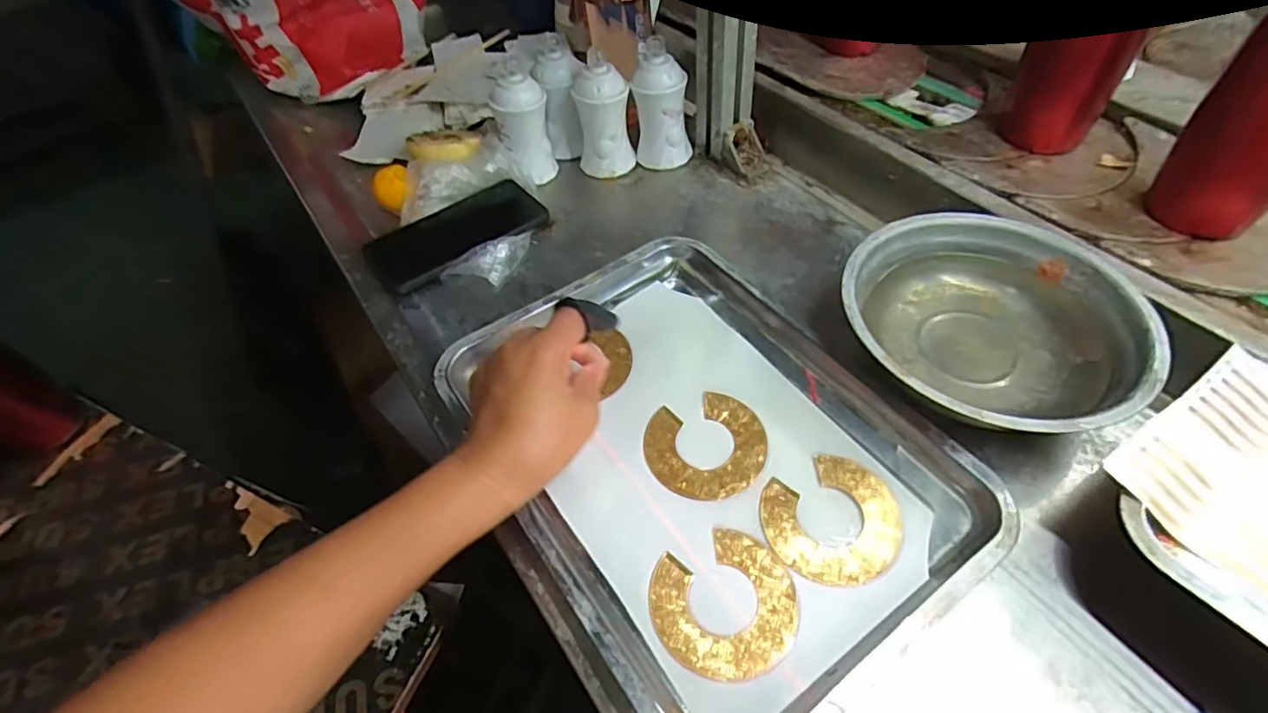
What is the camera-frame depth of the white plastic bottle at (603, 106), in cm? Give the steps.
Edge pixels: (594, 50), (607, 179)
Physical span across the view: about 13.0 cm
Apparent span = sqrt((607 - 594)^2 + (179 - 50)^2) = 130 px
Focal length: about 590 px
Depth = focal length * physical span / apparent span = 590 * 13.0 / 130 = 59.0 cm
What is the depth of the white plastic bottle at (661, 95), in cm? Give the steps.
Edge pixels: (656, 35), (665, 170)
Physical span across the view: about 13.6 cm
Apparent span = sqrt((665 - 656)^2 + (170 - 35)^2) = 135 px
Depth = focal length * physical span / apparent span = 590 * 13.6 / 135 = 59.4 cm
